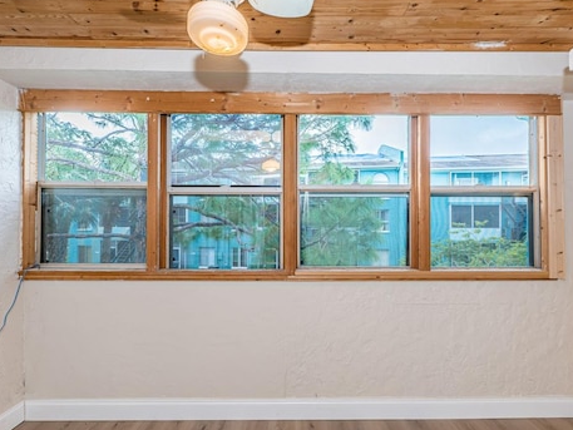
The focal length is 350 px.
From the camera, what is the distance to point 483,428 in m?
2.24

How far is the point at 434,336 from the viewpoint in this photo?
7.94 ft

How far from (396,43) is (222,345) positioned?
231cm

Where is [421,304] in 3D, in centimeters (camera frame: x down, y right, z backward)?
(64, 98, -244)

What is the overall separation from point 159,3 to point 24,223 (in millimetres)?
1803

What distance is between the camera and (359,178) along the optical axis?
2.60m

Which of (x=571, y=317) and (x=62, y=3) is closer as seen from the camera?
(x=62, y=3)

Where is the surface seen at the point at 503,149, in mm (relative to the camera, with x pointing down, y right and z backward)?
(-491, 1651, -2603)

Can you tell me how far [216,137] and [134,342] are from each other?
5.23 feet

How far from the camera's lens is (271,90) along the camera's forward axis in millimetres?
2487

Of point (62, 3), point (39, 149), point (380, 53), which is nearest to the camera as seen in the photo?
point (62, 3)

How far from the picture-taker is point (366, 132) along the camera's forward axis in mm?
2612

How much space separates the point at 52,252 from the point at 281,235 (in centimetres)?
171

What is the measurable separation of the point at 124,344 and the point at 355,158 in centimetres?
213

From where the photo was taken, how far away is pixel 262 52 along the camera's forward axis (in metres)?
2.22

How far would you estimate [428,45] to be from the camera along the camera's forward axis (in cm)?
218

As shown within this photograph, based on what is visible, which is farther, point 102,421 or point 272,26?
point 102,421

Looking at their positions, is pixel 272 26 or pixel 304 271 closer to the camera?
pixel 272 26

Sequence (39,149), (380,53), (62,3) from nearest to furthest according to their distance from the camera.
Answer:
(62,3) → (380,53) → (39,149)

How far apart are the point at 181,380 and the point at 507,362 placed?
231cm

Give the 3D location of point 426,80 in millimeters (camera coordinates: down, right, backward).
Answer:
(-883, 933, -2297)

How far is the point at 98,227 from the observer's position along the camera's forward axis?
2.63m

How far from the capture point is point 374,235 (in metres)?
2.58
